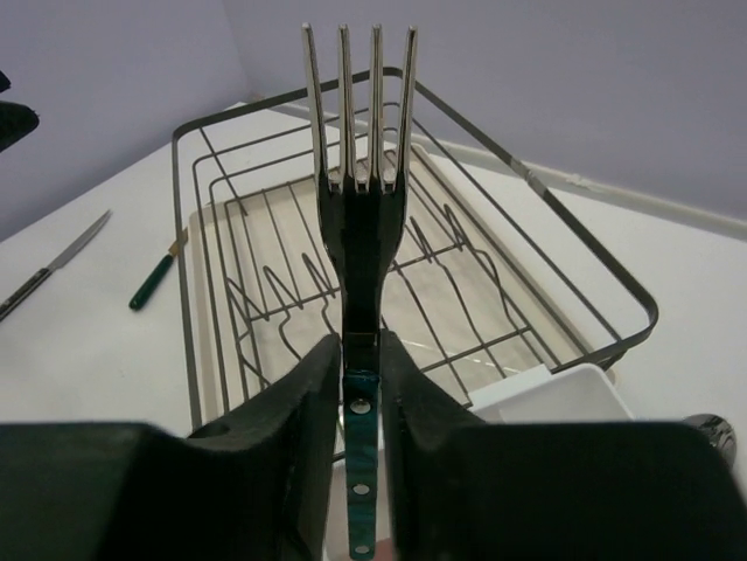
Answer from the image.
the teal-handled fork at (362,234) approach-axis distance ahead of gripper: 0.9 centimeters.
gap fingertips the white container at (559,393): 12.4 centimeters.
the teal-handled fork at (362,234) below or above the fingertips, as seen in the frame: Above.
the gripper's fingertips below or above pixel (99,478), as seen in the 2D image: Above.
